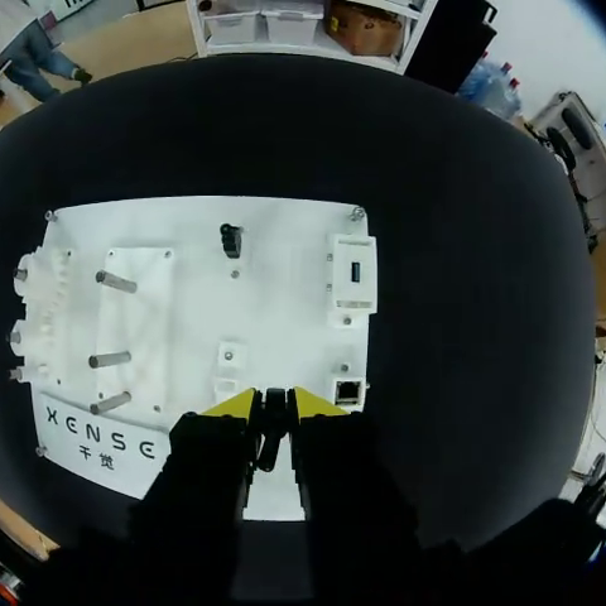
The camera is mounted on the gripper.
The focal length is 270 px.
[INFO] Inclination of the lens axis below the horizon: 82 deg
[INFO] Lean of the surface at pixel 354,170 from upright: 90 deg
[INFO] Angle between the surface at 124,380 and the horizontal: 1 deg
